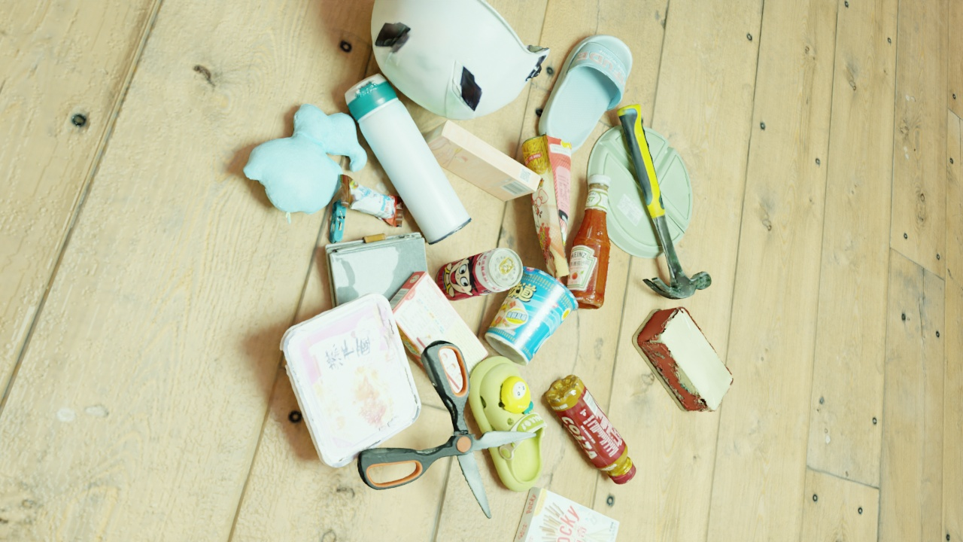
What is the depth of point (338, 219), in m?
0.85
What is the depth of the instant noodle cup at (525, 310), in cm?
94.9
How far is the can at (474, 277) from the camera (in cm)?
88.7
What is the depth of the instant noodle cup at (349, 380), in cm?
80.1
